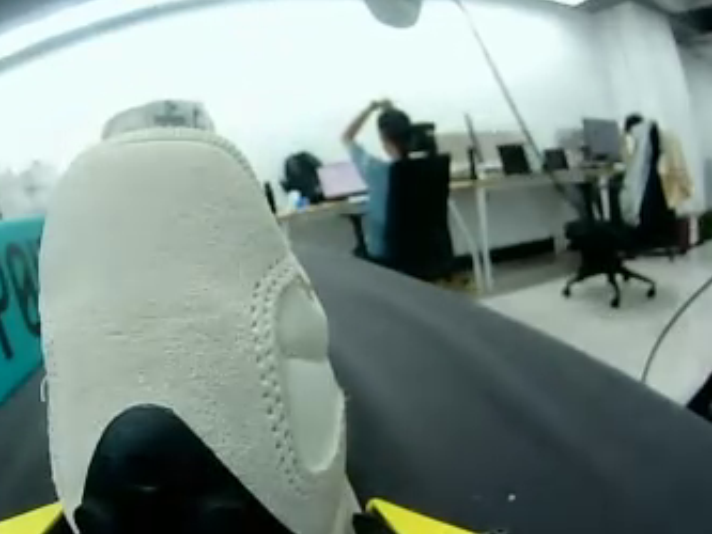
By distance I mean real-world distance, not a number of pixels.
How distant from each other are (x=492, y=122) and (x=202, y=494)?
409.7 centimetres

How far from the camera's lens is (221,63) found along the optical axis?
303.8 centimetres

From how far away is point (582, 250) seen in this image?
2.814 m

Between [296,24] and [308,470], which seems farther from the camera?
[296,24]

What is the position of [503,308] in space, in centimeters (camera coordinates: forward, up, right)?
(271.6, -22.3, 93.0)

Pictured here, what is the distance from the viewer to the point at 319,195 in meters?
3.078

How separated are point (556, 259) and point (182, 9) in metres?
3.627

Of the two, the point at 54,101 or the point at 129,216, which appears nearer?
the point at 129,216

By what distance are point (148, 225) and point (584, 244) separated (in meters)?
3.040

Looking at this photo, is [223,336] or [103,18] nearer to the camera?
[223,336]

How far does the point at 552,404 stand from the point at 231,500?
6.80 inches

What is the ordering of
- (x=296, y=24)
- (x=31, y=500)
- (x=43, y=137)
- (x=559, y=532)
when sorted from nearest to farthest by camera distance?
1. (x=559, y=532)
2. (x=31, y=500)
3. (x=43, y=137)
4. (x=296, y=24)

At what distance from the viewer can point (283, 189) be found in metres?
3.176

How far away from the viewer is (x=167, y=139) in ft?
0.279

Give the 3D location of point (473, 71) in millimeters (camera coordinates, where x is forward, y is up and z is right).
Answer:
(3639, 1710, 1118)

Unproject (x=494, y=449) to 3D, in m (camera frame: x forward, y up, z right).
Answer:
(0.167, -0.069, 0.060)

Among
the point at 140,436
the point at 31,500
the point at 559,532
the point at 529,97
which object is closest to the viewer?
the point at 140,436

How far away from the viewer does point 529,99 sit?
3833 mm

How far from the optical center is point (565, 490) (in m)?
0.135

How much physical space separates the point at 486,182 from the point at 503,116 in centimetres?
104.2

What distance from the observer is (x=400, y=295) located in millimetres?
412

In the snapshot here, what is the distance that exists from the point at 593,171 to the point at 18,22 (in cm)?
442.7

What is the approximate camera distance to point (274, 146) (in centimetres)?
321.4
